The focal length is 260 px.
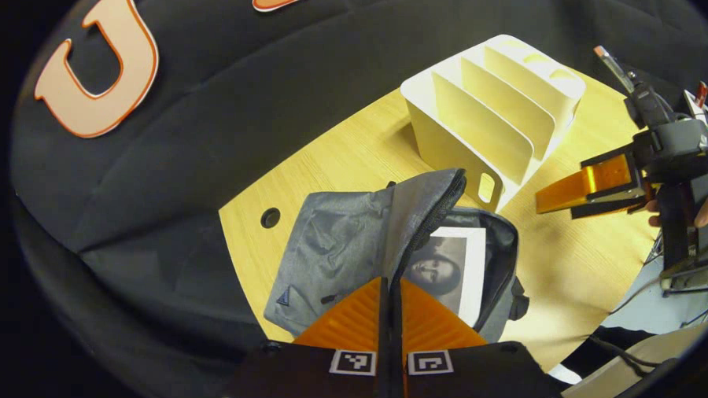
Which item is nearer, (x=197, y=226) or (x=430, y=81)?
(x=430, y=81)

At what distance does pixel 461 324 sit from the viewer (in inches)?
3.55

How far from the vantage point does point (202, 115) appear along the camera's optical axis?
0.41 m

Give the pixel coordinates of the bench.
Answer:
(590, 263)

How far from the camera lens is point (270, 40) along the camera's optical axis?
14.26 inches

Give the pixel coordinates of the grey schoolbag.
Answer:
(386,239)

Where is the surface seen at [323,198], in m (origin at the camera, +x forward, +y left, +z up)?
(0.513, 0.063, 0.000)

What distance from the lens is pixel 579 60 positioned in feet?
2.33

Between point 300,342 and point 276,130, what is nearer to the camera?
point 300,342

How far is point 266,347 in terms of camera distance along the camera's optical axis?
7.2cm

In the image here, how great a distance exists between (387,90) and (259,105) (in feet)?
1.20

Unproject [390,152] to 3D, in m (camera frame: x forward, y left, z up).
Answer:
(0.564, -0.083, 0.120)

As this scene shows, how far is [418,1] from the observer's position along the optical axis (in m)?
0.41

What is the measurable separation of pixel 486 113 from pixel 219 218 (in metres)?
0.72

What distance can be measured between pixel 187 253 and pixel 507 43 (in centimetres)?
109.0

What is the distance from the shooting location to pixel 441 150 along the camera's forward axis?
0.42 m

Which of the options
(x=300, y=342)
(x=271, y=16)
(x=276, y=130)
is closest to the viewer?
(x=300, y=342)

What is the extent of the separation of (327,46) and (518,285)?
24.47 inches

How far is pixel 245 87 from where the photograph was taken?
0.42 m
